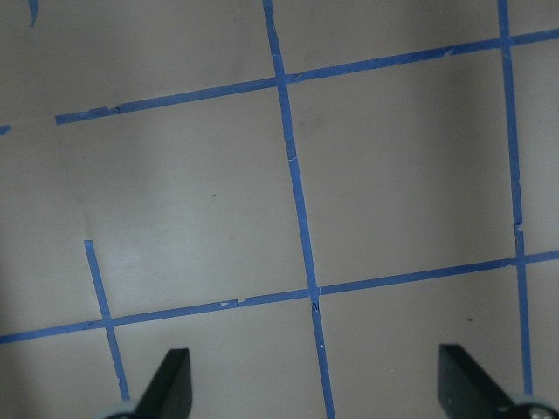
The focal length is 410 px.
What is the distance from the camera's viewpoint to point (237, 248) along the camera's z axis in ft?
1.53

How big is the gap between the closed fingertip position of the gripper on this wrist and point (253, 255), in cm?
31.0

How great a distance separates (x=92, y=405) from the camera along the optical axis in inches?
19.78

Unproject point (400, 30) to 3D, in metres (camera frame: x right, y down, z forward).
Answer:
(0.124, -0.187, 0.423)

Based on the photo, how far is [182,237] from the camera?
0.47 metres

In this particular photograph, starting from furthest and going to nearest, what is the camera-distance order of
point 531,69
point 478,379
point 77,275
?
point 77,275 > point 531,69 > point 478,379

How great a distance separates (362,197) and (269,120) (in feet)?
0.44

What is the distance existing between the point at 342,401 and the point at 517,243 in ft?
0.91

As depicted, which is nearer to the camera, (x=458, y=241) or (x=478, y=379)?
(x=478, y=379)

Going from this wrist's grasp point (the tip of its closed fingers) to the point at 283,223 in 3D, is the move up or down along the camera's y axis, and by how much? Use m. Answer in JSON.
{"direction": "up", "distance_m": 0.042}

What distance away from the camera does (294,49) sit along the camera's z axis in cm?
42.8

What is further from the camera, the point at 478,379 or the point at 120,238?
the point at 120,238

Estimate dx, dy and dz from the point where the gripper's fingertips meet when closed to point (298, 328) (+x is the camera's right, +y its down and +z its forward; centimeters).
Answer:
(0.8, 8.3, 32.1)

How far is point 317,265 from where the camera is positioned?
1.534 feet

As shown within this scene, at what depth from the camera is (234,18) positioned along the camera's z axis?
0.42 meters

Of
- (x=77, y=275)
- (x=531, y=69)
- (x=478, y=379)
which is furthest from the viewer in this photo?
(x=77, y=275)

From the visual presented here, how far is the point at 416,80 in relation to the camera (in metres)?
0.43

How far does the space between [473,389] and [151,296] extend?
0.42 meters

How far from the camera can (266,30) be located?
1.395ft

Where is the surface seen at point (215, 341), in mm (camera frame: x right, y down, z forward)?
(-79, 158, 485)

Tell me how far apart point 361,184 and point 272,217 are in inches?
4.14

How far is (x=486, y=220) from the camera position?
455 millimetres

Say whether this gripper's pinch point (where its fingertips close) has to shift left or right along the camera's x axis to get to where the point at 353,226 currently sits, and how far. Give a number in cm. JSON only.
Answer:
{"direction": "right", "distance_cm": 6.9}

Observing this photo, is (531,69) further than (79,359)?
No

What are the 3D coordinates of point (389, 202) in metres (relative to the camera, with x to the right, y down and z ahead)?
(0.120, -0.007, 0.454)

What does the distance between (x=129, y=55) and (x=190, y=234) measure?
0.20 metres

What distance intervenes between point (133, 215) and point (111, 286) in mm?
91
